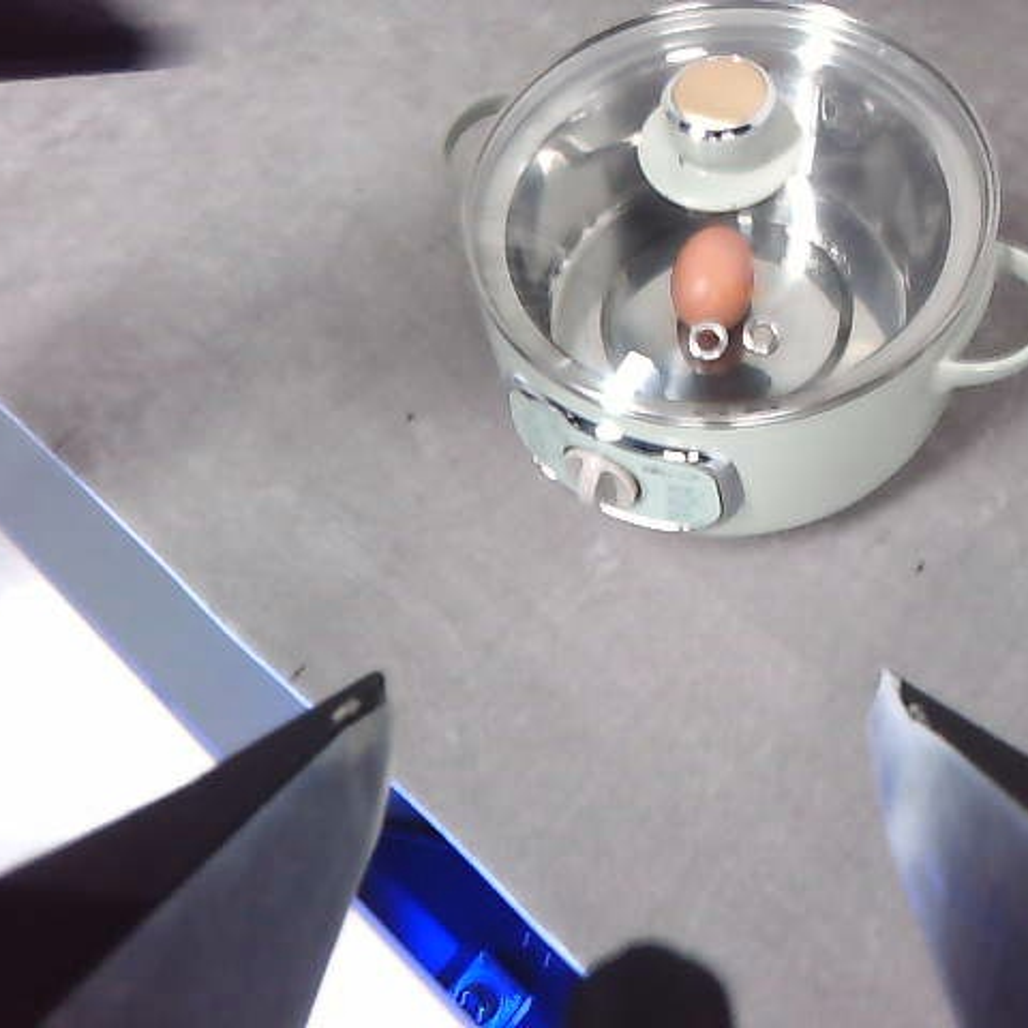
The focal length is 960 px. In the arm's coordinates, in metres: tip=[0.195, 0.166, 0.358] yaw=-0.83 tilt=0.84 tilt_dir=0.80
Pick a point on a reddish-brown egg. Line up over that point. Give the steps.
Reddish-brown egg: at (714, 275)
Going straight down, the gripper lands at: (674, 908)
Offset right in the image: about 0.024 m
Offset up in the image: about 0.264 m
Image right, in the arm's axes = (cos(yaw), sin(yaw)) = (cos(-0.83), sin(-0.83)) = (0.675, -0.738)
Image up, in the arm's axes = (-sin(yaw), cos(yaw)) = (0.738, 0.675)
Move = offset right * image right + offset up * image up = 0.024 * (0.675, -0.738) + 0.264 * (0.738, 0.675) = (0.211, 0.160) m
Goal = tip + move = (0.195, 0.166) + (0.211, 0.160) = (0.406, 0.326) m
Distance to move = sqrt(0.211^2 + 0.160^2) = 0.265 m
Lined up before moving (within 0.02 m)? 0.265 >= 0.02, so no
